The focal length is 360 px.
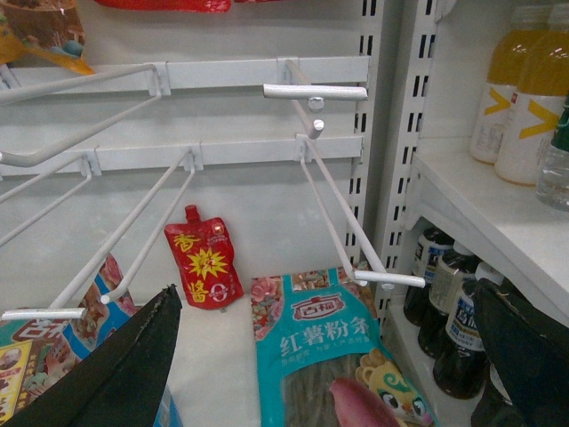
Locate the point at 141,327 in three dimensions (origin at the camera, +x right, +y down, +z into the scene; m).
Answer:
(-0.034, 0.023, 0.080)

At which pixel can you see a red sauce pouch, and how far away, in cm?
(204, 263), 55.6 cm

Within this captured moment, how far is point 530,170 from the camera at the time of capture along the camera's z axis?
15.79 inches

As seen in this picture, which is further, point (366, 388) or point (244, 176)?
point (244, 176)

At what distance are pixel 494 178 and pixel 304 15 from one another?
0.30 meters

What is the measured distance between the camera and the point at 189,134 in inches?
18.28

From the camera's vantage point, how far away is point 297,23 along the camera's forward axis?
42.0 centimetres

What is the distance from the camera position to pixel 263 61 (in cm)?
41.1

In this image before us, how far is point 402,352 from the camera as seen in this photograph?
23.20 inches

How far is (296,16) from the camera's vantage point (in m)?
0.42

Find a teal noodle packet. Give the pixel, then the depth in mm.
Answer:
(320, 346), 458 mm

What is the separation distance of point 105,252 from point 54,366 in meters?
0.10

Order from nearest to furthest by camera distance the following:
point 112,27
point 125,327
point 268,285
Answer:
point 125,327 < point 112,27 < point 268,285

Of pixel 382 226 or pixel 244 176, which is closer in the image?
pixel 244 176

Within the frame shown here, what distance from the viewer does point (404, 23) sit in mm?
455

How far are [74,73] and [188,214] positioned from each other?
219mm

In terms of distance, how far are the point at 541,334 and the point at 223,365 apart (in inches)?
18.52

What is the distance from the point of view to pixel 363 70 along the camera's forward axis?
43.3 centimetres

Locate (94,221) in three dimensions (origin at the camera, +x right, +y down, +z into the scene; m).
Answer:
(-0.289, -0.004, 0.522)
